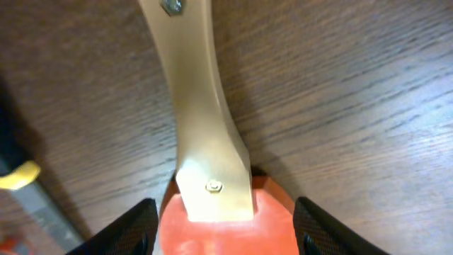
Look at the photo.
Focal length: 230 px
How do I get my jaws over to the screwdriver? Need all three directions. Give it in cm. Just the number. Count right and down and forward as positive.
-10.6, -0.2, +2.4

